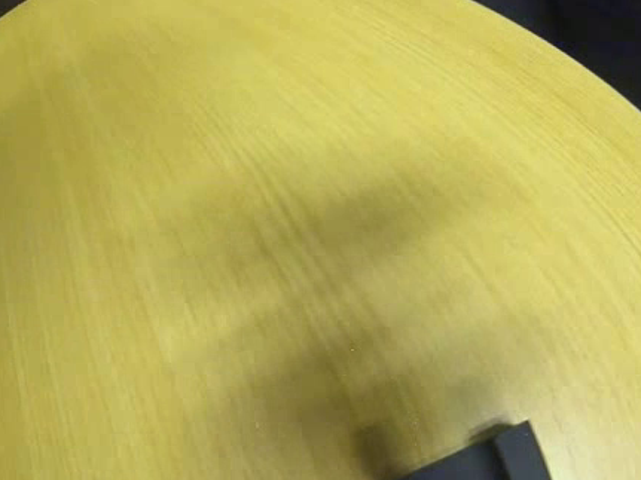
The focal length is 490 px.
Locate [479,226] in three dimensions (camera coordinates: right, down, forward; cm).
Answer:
(7.2, -0.9, 20.3)

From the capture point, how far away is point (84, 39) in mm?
377

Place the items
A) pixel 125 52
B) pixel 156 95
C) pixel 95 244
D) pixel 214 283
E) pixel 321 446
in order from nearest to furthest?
pixel 321 446, pixel 214 283, pixel 95 244, pixel 156 95, pixel 125 52

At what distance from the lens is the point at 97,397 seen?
0.623 feet

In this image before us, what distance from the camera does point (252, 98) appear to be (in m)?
0.274

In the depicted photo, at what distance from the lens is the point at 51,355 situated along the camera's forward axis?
206 millimetres

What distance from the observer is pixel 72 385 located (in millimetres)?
195

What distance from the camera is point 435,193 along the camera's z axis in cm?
21.6

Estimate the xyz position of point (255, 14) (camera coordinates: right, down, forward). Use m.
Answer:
(-0.027, -0.192, 0.327)

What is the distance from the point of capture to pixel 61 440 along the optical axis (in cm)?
17.9

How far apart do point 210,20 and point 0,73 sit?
244 mm

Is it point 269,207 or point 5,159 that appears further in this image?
point 5,159

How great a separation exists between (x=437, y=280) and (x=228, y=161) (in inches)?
5.03

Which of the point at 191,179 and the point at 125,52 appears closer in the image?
the point at 191,179

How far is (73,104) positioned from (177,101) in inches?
3.87

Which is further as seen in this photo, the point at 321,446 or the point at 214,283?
the point at 214,283

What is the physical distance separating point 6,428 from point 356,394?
0.177m

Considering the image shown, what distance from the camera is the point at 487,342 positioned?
17.7cm

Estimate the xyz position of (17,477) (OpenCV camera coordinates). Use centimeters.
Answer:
(-13.9, 13.2, 17.0)

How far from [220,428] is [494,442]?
10.9 cm

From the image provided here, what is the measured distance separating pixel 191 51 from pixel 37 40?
0.744ft

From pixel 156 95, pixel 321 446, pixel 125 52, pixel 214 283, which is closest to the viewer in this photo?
pixel 321 446

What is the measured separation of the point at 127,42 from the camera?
13.73 inches
